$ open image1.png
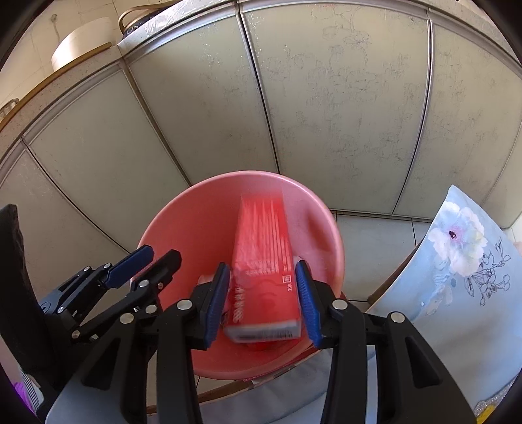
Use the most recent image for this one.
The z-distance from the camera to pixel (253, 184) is 24.7 cm.
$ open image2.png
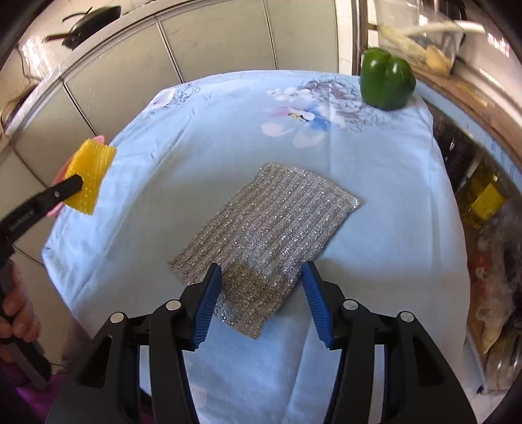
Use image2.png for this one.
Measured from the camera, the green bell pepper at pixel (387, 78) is 16.3 cm away.
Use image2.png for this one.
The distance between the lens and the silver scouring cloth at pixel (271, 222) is 14.6 cm.
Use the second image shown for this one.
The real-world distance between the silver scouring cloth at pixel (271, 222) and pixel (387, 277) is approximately 9.2 cm.
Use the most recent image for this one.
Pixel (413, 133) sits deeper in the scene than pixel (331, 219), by 3.5 cm.
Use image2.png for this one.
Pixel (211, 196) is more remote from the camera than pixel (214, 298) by 7.4 cm.
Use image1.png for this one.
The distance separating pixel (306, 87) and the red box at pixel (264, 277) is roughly 42.4 cm.
